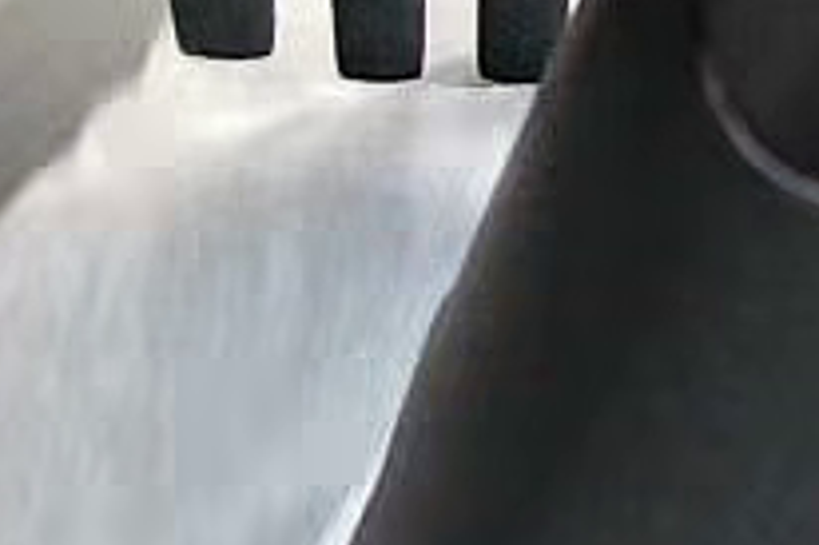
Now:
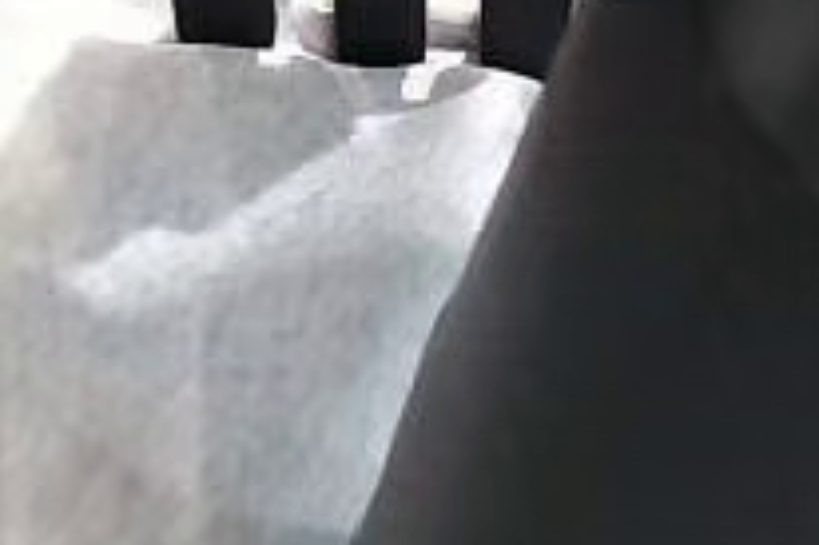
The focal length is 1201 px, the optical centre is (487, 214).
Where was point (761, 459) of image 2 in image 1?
on the gripper
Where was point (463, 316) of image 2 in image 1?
on the gripper
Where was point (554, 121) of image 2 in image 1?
on the gripper
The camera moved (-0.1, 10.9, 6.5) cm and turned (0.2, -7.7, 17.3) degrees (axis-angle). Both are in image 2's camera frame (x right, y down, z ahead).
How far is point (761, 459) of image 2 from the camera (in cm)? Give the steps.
Match in image 1: it moves with the camera, so can't triangulate
Estimated depth ≈ 6.0 cm
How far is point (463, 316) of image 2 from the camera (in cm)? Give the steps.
Match in image 1: it moves with the camera, so can't triangulate
Estimated depth ≈ 7.2 cm
